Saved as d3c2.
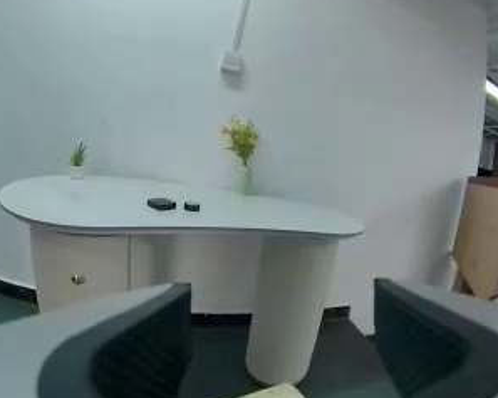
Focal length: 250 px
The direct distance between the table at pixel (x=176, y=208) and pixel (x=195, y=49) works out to 73.0 cm.
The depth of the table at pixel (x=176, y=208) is 77.2 cm.
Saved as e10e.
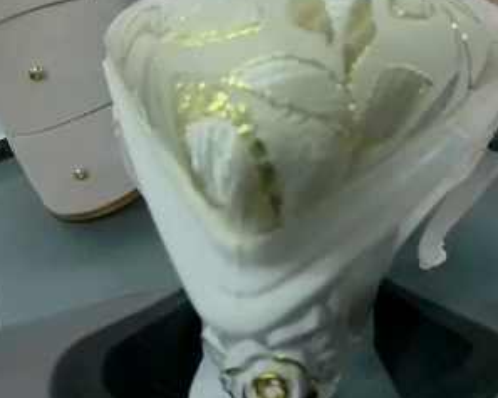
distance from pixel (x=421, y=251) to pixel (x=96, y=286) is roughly 63.3 cm
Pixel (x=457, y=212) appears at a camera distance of 31.0 cm.
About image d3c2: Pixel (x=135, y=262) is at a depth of 70.7 cm.
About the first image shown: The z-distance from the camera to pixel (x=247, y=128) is 103.8 cm.
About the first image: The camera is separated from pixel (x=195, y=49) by 101.1 cm.
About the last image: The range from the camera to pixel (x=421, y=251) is 38.1 cm.
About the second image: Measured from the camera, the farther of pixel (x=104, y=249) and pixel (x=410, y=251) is pixel (x=104, y=249).
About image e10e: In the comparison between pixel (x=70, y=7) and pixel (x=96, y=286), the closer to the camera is pixel (x=70, y=7).
